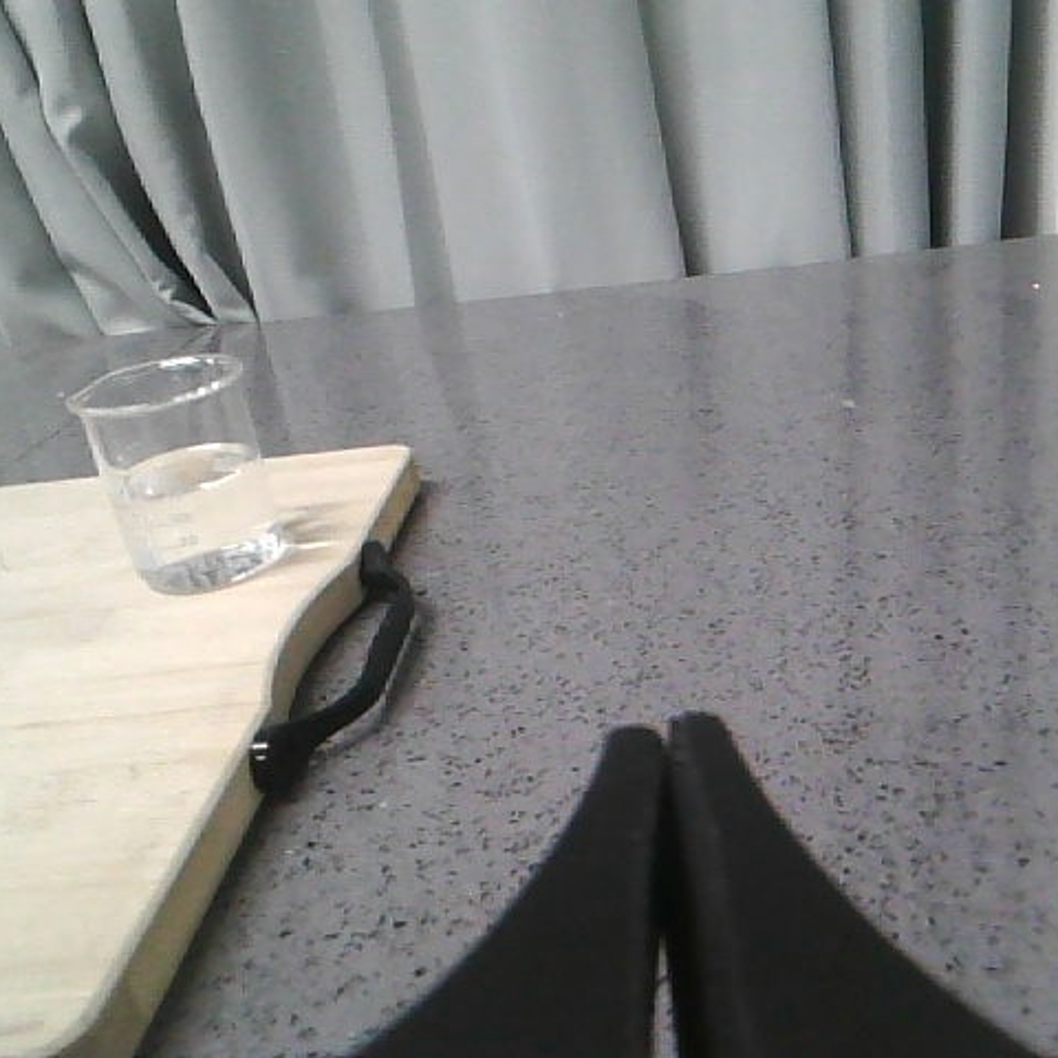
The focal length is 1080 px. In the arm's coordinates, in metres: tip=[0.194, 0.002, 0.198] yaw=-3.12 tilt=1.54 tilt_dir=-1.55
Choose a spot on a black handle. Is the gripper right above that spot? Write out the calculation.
Black handle: pixel (281, 748)
Going straight down, the gripper lands: below the image
Gap right in the image ≈ -0.100 m
Gap up in the image ≈ 0.122 m
Image right, in the arm's axes = (cos(yaw), sin(yaw)) = (cos(-3.12), sin(-3.12)) = (-1.000, -0.022)
Image up, in the arm's axes = (-sin(yaw), cos(yaw)) = (0.022, -1.000)
Move = gap right · image right + gap up · image up = -0.100 · (-1.000, -0.022) + 0.122 · (0.022, -1.000) = (0.103, -0.120) m
Target = tip + move = (0.194, 0.002) + (0.103, -0.120) = (0.297, -0.118) m
Distance to move = √(0.103² + (-0.120)²) = 0.158 m
Lined up (within 0.02 m)? 0.158 ≥ 0.02, so no
